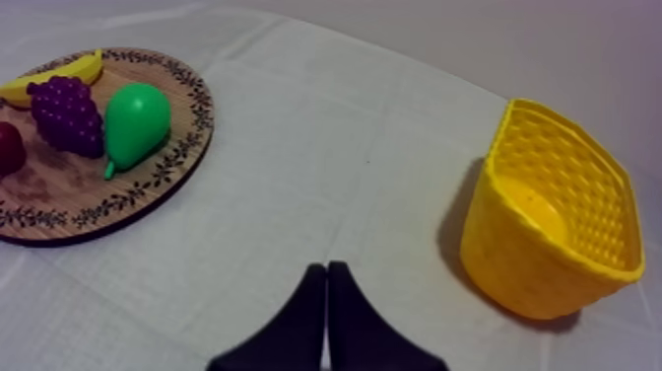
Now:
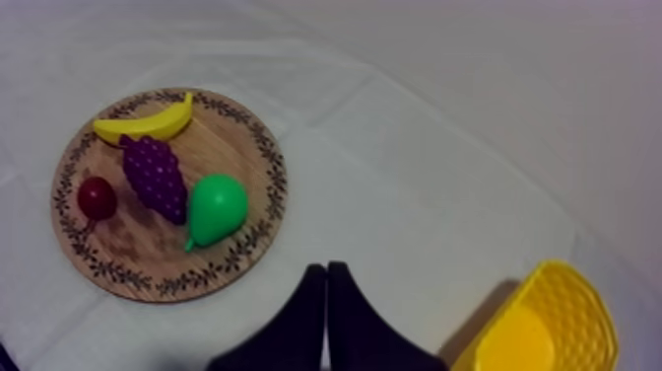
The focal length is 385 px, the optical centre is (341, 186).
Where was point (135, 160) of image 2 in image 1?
[43, 96]
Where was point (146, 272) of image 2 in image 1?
[60, 209]
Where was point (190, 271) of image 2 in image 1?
[113, 196]
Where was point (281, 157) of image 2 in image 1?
[201, 80]
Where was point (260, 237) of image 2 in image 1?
[190, 147]
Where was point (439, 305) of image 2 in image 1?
[417, 187]
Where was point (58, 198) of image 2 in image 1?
out of view
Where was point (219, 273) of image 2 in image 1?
[147, 190]
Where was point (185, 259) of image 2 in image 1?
[106, 186]
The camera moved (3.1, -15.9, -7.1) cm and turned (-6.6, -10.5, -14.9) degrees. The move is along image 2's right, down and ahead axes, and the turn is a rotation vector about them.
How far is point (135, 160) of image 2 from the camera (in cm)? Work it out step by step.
In image 1: (43, 96)
Lens distortion: too large to triangulate
Estimated depth: about 38.6 cm
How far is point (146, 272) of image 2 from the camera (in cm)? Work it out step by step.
In image 1: (60, 209)
Lens distortion: too large to triangulate
Estimated depth: about 36.4 cm
